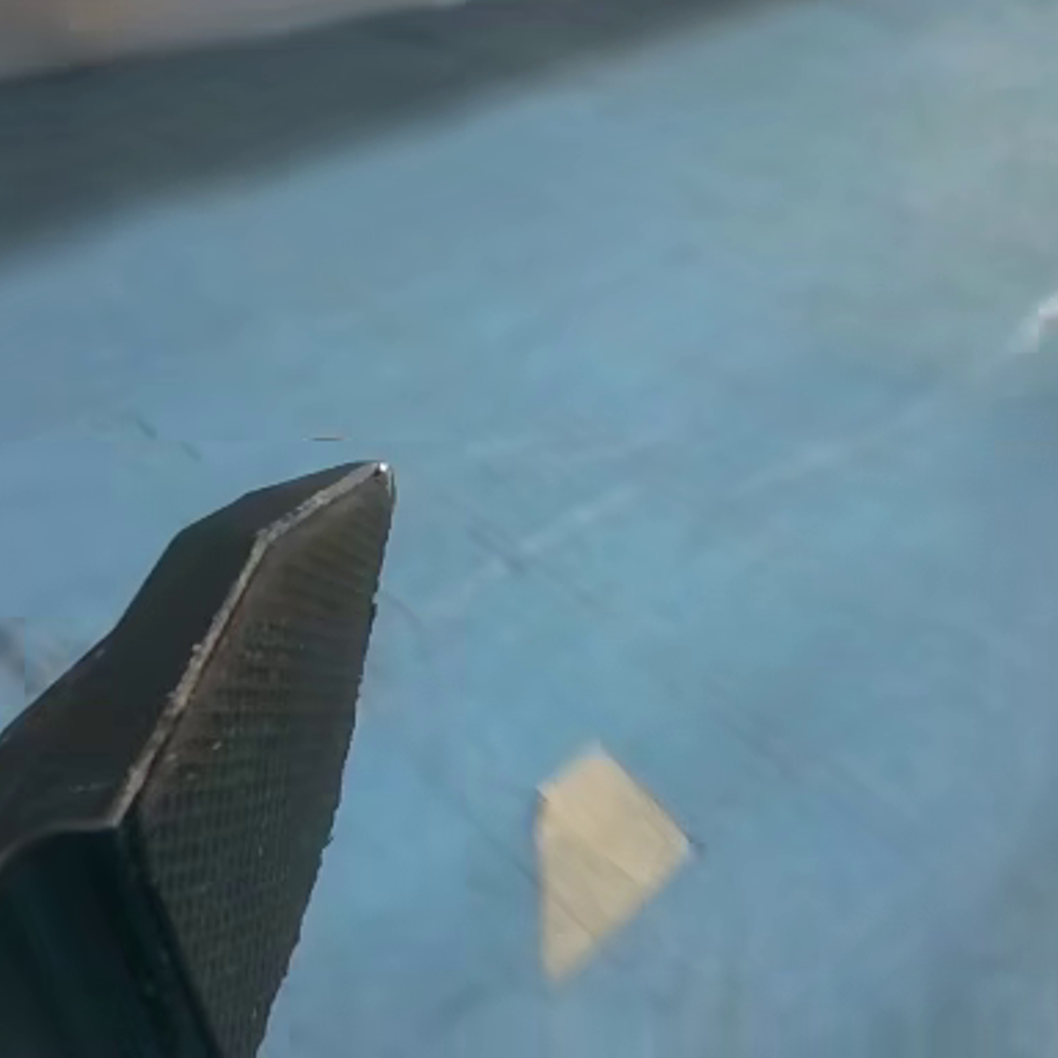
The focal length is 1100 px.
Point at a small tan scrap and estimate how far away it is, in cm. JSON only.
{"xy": [599, 847], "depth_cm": 17.4}
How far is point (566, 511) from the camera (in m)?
0.243
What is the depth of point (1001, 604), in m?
0.210
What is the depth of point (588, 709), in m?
0.197
